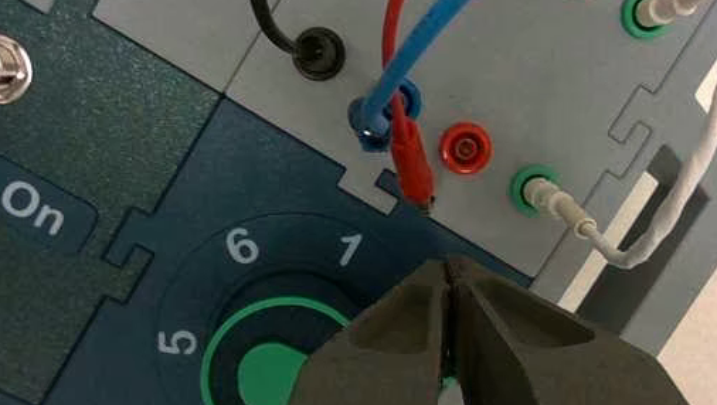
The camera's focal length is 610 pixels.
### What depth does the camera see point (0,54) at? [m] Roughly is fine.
0.15 m

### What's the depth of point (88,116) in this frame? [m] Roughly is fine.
0.16 m

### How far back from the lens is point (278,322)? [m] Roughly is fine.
0.15 m

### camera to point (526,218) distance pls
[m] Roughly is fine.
0.16 m

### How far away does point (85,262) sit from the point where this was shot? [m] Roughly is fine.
0.16 m

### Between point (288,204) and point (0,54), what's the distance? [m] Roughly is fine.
0.08 m

